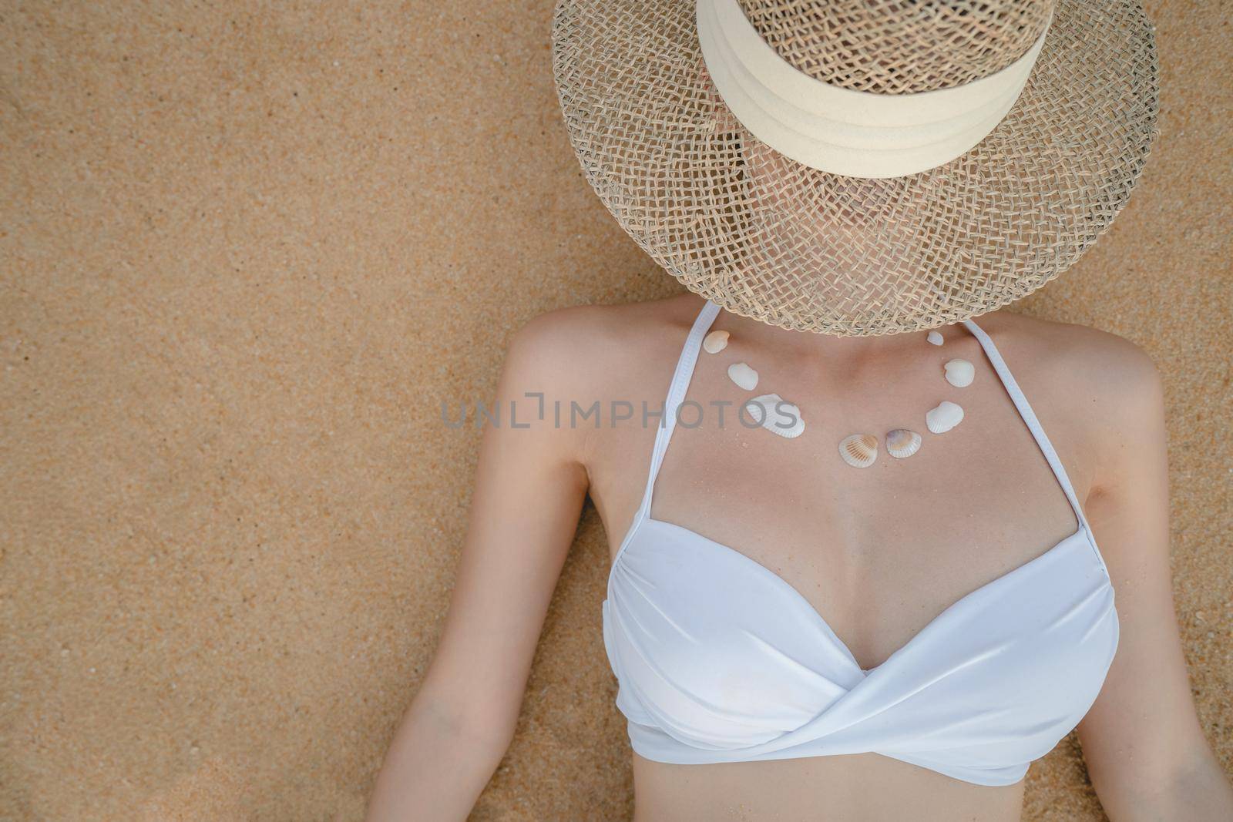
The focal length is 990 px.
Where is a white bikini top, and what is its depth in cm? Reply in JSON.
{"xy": [811, 686], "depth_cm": 56.4}
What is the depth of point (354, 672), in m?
0.741
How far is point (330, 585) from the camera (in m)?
0.741
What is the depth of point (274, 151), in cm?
73.1
